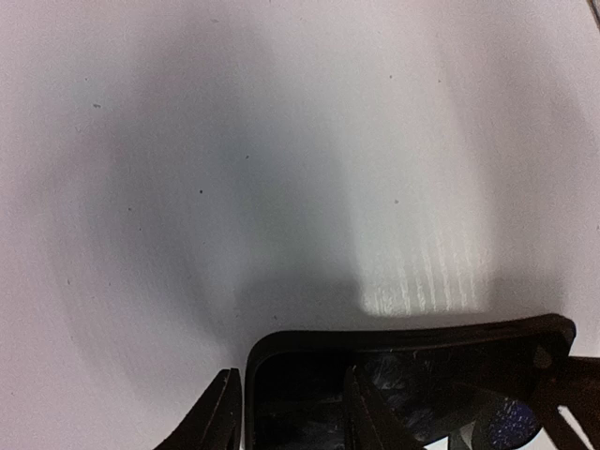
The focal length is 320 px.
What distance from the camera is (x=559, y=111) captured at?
0.321ft

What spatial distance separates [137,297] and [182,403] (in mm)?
44

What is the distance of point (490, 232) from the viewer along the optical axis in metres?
0.10

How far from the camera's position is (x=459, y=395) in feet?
0.33

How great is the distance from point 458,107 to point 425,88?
0.01 m

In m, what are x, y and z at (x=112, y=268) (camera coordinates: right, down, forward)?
(-0.060, 0.016, 0.096)

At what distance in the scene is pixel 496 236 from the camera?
0.10 metres

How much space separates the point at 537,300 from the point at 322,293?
0.315 feet

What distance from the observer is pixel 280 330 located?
0.329 feet

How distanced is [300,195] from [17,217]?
10.8cm

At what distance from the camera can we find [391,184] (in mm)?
97

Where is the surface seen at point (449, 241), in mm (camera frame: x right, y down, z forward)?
(54, 7, 100)

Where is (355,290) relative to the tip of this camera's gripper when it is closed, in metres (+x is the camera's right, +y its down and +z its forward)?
(0.021, -0.030, 0.007)

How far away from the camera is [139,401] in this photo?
10.1 centimetres

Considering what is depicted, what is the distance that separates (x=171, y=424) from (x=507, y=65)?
193 millimetres

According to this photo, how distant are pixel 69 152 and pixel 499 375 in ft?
0.61

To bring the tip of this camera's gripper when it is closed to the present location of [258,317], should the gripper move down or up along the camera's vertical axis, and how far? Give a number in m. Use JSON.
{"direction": "up", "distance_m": 0.021}

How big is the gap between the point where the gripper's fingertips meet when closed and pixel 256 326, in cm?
2.2

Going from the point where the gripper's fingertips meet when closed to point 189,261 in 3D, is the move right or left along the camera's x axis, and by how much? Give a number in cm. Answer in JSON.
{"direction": "left", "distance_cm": 3.1}

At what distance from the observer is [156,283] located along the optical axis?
9.7 centimetres

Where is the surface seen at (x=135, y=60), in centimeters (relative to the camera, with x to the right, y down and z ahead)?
(-5.2, -5.3, 8.9)

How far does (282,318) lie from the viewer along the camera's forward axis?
10.0 cm
